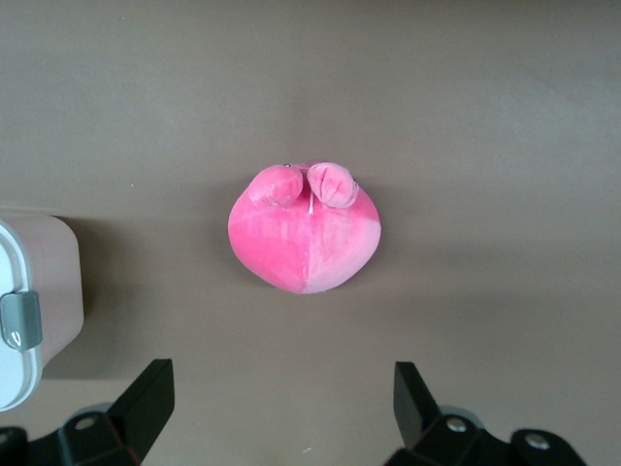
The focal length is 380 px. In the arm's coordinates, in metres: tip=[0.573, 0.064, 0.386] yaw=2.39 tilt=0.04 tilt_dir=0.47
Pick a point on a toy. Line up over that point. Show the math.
Toy: pixel (306, 230)
Going straight down, the gripper lands at: (303, 254)
Error right in the picture ≈ 0.004 m
Error up in the picture ≈ 0.027 m
Picture right, in the arm's axes = (cos(yaw), sin(yaw)) = (cos(2.39), sin(2.39)) = (-0.731, 0.683)
Picture up, in the arm's axes = (-sin(yaw), cos(yaw)) = (-0.683, -0.731)
Move = error right × picture right + error up × picture up = 0.004 × (-0.731, 0.683) + 0.027 × (-0.683, -0.731) = (-0.021, -0.017) m
Goal = tip + move = (0.573, 0.064) + (-0.021, -0.017) = (0.552, 0.047) m
Distance to move = √((-0.021)² + (-0.017)²) = 0.027 m
Already lined up (within 0.02 m)? 0.027 ≥ 0.02, so no
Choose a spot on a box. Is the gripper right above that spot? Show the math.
Box: pixel (34, 311)
Going straight down, the gripper lands at: (303, 254)
Error right in the picture ≈ -0.304 m
Error up in the picture ≈ -0.060 m
Picture right, in the arm's axes = (cos(yaw), sin(yaw)) = (cos(2.39), sin(2.39)) = (-0.731, 0.683)
Picture up, in the arm's axes = (-sin(yaw), cos(yaw)) = (-0.683, -0.731)
Move = error right × picture right + error up × picture up = -0.304 × (-0.731, 0.683) + (-0.060) × (-0.683, -0.731) = (0.263, -0.164) m
Goal = tip + move = (0.573, 0.064) + (0.263, -0.164) = (0.836, -0.100) m
Distance to move = √(0.263² + (-0.164)²) = 0.310 m
Lined up (within 0.02 m)? 0.310 ≥ 0.02, so no
